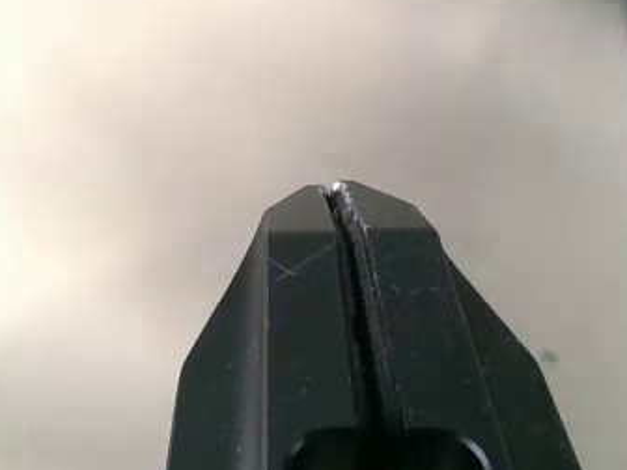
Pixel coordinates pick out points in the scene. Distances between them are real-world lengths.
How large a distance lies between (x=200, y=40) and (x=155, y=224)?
1.32 inches

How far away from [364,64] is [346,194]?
0.04 metres

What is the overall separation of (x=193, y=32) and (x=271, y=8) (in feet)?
0.05

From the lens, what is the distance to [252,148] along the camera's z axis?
11.5 cm

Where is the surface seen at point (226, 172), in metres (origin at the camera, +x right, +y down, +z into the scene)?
(-0.013, -0.010, 0.113)

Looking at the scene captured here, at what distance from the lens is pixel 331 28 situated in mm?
124

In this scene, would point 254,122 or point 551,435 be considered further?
point 254,122

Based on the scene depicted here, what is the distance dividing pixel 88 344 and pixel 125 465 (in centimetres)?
1.7

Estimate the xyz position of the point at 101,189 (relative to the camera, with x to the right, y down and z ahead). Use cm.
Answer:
(-3.2, -0.7, 11.0)

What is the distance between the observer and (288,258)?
7.4 centimetres

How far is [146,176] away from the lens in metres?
0.11

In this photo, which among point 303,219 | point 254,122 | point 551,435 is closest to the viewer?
point 551,435

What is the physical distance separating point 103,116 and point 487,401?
7.6 centimetres

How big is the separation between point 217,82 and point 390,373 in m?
0.07

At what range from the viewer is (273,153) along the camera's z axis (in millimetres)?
115

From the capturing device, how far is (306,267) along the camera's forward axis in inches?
2.88

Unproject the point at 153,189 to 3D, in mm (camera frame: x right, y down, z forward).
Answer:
(-24, -7, 111)

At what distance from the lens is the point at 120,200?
0.11m

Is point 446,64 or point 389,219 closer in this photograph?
point 389,219

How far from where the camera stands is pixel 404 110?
121 millimetres

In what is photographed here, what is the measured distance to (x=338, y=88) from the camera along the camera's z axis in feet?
0.40

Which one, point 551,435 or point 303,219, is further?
point 303,219

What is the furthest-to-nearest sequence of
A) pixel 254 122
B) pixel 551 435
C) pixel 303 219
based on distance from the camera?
pixel 254 122, pixel 303 219, pixel 551 435
